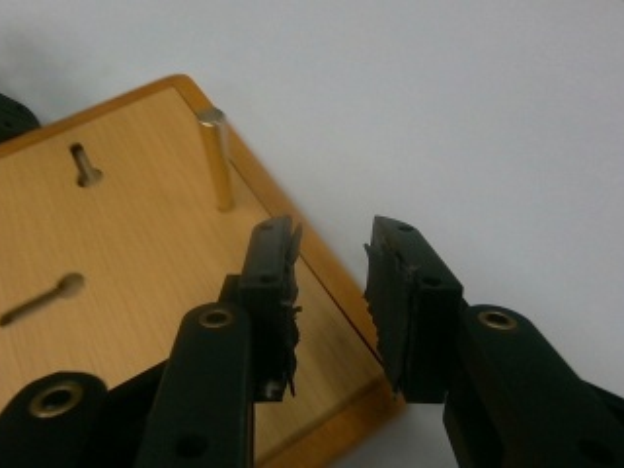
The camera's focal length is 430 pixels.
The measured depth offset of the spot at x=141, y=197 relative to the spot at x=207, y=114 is 0.03m.
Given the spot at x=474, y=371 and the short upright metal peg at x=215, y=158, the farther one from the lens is the short upright metal peg at x=215, y=158.
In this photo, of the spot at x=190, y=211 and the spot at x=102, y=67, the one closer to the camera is the spot at x=190, y=211.
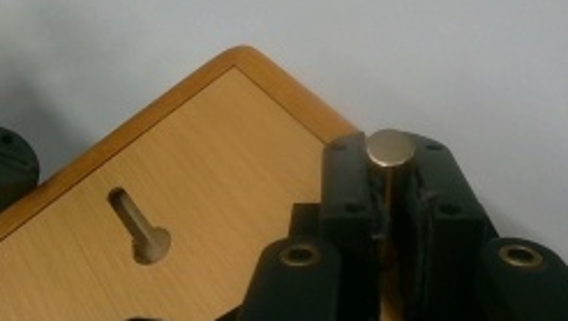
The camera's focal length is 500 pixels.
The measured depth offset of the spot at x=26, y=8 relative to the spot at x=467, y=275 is 0.18m.
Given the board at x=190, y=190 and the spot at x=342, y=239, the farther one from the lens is the board at x=190, y=190.
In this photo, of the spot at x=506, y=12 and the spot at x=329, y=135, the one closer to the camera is the spot at x=329, y=135.
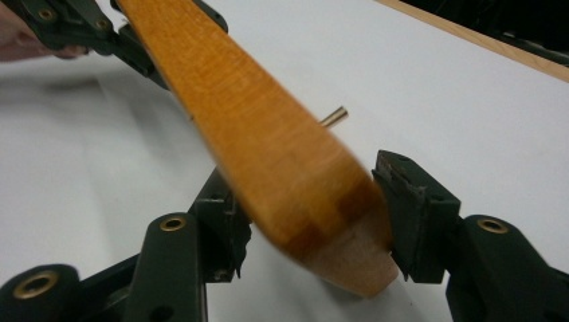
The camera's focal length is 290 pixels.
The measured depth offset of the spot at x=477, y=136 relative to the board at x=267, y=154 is 0.16m.
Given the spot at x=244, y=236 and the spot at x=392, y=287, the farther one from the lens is the spot at x=392, y=287.
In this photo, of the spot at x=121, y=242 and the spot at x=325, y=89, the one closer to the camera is the spot at x=121, y=242.
